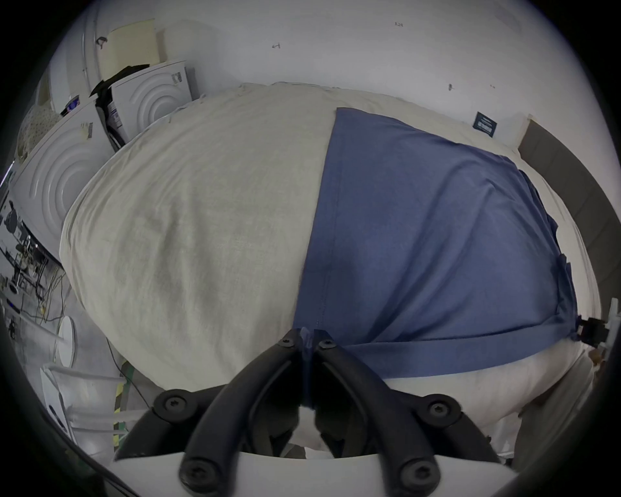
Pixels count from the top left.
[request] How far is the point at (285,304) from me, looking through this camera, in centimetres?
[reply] 12.4
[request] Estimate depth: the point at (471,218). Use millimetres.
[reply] 195
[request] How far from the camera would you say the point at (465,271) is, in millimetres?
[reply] 158
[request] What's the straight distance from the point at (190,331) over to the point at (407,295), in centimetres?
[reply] 18.1
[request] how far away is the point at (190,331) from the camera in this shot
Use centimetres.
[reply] 10.8
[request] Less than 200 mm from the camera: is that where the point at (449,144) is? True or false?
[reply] False.
